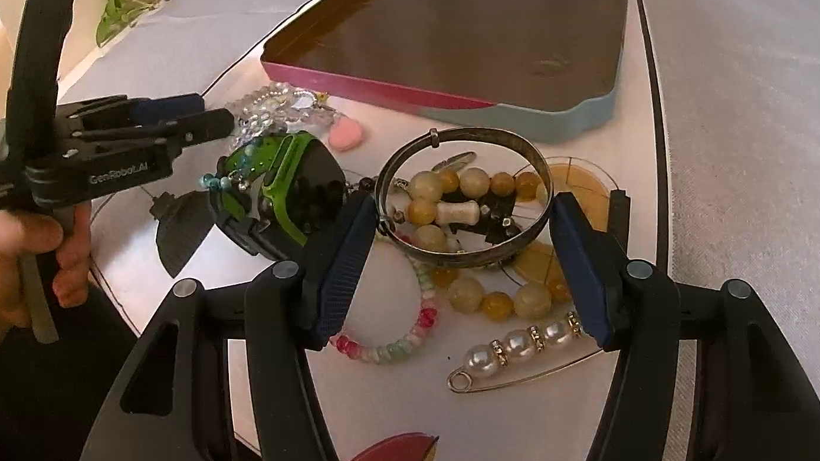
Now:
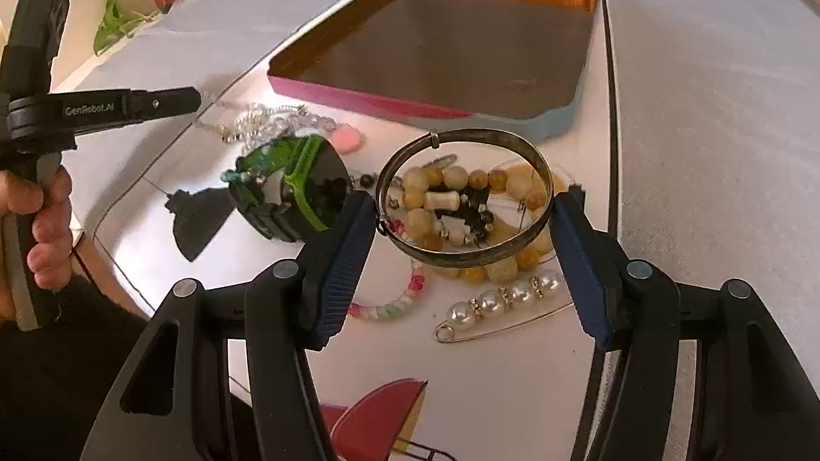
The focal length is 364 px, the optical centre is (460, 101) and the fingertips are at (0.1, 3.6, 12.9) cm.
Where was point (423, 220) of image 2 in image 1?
[435, 238]
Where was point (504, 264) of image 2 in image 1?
[534, 295]
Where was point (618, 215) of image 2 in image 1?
[669, 230]
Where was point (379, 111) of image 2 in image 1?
[386, 100]
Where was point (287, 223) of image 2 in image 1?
[268, 241]
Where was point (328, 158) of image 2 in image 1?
[319, 161]
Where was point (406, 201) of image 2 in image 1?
[414, 215]
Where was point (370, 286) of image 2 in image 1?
[371, 321]
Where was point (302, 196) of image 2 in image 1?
[283, 210]
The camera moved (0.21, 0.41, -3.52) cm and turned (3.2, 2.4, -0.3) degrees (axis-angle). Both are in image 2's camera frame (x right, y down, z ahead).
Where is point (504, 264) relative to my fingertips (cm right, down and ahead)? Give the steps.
Same point in image 1: (534, 295)
Lens distortion: too large to triangulate
Depth ≈ 14.0 cm
Right of the camera ≈ 1.8 cm
Down from the camera ≈ 6.8 cm
From the fingertips = (right, down, depth) - fingertips = (1.8, 6.8, 14.0) - (0.1, 3.6, 12.9) = (1.7, 3.2, 1.1) cm
Between the fingers? no
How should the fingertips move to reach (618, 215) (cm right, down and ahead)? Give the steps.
Same point in image 1: (669, 230)
Lens distortion: too large to triangulate
Depth ≈ 16.0 cm
Right of the camera ≈ 7.7 cm
Down from the camera ≈ 5.6 cm
From the fingertips = (right, down, depth) - fingertips = (7.7, 5.6, 16.0) - (0.1, 3.6, 12.9) = (7.6, 2.0, 3.1) cm
Between the fingers? no
